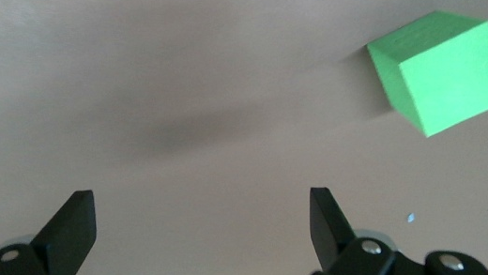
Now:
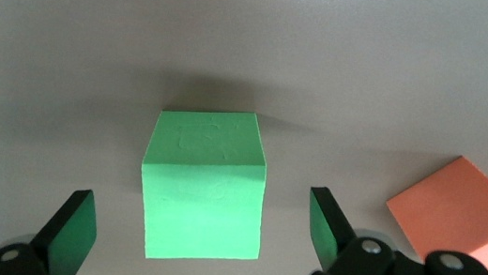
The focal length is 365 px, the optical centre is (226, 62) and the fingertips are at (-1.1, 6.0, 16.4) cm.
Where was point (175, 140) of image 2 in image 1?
[404, 45]
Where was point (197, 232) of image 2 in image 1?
[458, 97]
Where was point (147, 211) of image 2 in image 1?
[417, 98]
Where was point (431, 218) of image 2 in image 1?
out of view
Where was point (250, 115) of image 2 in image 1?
[434, 13]
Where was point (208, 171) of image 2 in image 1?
[449, 45]
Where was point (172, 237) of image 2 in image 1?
[441, 110]
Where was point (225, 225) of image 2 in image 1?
[477, 82]
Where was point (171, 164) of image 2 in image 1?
[421, 53]
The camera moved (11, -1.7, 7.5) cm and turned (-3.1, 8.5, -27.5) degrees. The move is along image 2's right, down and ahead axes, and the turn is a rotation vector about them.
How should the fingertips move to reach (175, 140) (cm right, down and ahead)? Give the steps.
Same point in image 1: (404, 45)
Lens distortion: small
Without the rotation = (404, 45) rotated by (3.1, -8.5, 27.5) degrees = (336, 94)
Disparity in x = 336 − 175 = 161 px
Pixels from centre = 336 − 226 = 110 px
Depth = (focal length × move right − pixels from centre × move ahead) / disparity = (365 × 11 − 110 × 7.5) / 161 = (4015 − 825) / 161 = 3190 / 161 = 19.8 cm
Right of the camera = (x − centre x) × depth / focal length = (175 − 226) × 19.8 / 365 = -2.8 cm
Down from the camera = (y − centre y) × depth / focal length = (140 − 62) × 19.8 / 365 = 4.2 cm
Offset = (right, down, depth) − fingertips = (-2.8, 4.2, 19.8) − (-1.1, 6.0, 16.4) = (-1.7, -1.8, 3.4) cm
Between the fingers? no
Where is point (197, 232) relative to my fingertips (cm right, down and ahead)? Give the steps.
Same point in image 1: (458, 97)
Lens distortion: small
Without the rotation = (458, 97) rotated by (3.1, -8.5, 27.5) degrees = (355, 159)
Disparity in x = 355 − 197 = 158 px
Pixels from centre = 355 − 226 = 129 px
Depth = (focal length × move right − pixels from centre × move ahead) / disparity = (365 × 11 − 129 × 7.5) / 158 = (4015 − 967.5) / 158 = 3047.5 / 158 = 19.3 cm
Right of the camera = (x − centre x) × depth / focal length = (197 − 226) × 19.3 / 365 = -1.5 cm
Down from the camera = (y − centre y) × depth / focal length = (232 − 62) × 19.3 / 365 = 9.0 cm
Offset = (right, down, depth) − fingertips = (-1.5, 9.0, 19.3) − (-1.1, 6.0, 16.4) = (-0.4, 3.0, 2.9) cm
Between the fingers? no
